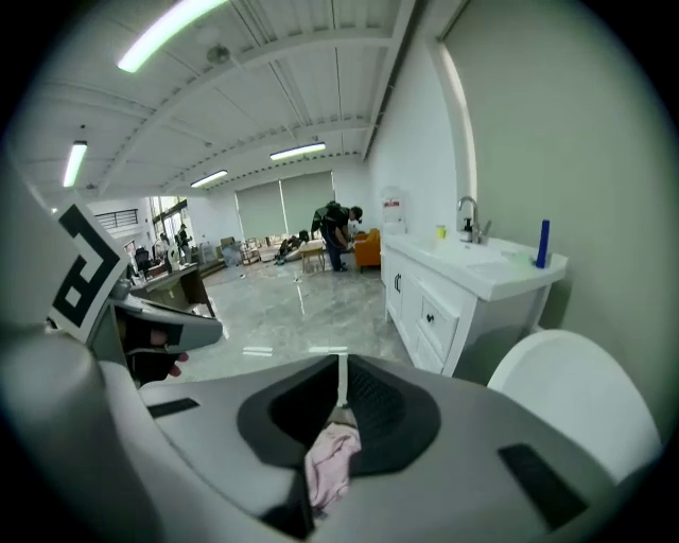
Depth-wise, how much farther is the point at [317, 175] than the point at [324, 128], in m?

1.81 m

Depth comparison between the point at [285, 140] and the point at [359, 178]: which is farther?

The point at [359, 178]

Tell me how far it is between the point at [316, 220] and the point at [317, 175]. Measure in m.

2.40 m

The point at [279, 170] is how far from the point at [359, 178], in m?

2.32 m

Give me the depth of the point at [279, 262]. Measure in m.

4.16 m

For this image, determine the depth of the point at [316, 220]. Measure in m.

2.71 m

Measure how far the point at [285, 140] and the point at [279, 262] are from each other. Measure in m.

2.89 m

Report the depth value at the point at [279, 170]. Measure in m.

3.96 m

